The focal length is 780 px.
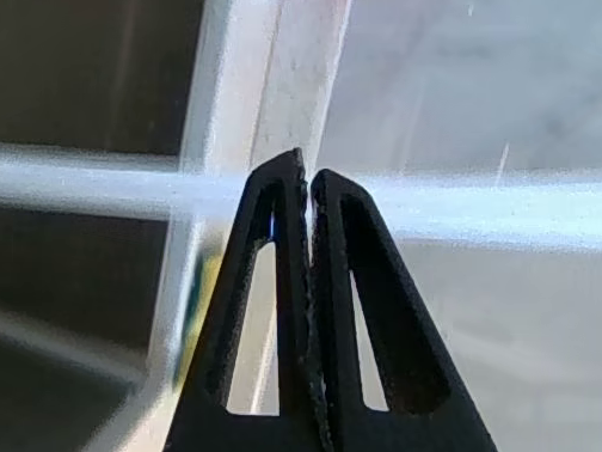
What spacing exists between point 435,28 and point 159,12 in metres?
0.209

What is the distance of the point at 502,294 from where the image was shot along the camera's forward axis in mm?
594

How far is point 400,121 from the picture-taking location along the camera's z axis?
57.6 cm

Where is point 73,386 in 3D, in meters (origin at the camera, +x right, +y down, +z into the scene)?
(-0.146, 0.103, 0.486)

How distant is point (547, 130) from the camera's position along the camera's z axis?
1.845 ft

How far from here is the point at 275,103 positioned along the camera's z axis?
0.563 m

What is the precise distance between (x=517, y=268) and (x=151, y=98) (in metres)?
0.300

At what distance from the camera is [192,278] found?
0.494 m

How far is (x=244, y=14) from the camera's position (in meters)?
0.472

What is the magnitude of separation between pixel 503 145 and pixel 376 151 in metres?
0.089

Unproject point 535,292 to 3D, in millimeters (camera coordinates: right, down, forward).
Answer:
(171, 49, 590)

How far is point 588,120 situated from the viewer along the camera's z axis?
556mm

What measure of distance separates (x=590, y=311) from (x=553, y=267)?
0.137ft

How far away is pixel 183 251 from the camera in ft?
1.589

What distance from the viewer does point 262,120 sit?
566 mm

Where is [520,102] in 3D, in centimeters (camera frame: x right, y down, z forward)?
(15.2, -8.7, 56.1)

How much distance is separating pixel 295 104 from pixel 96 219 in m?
0.173
